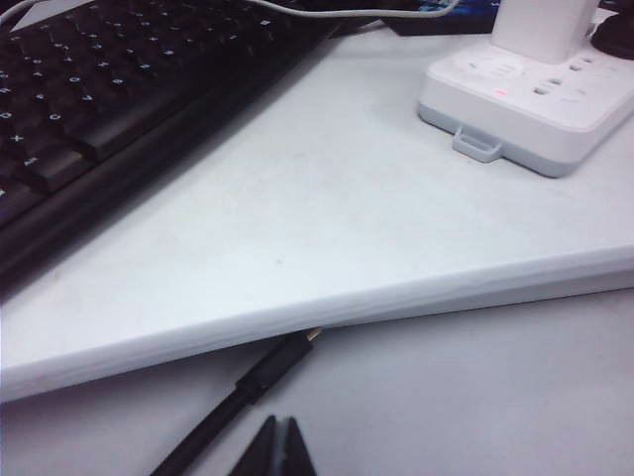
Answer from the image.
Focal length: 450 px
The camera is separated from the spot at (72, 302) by 15.8 centimeters.
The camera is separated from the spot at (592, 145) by 21.0 centimeters.
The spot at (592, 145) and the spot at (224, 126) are 18.0 centimeters apart.
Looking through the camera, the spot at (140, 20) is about 25.6 centimeters away.
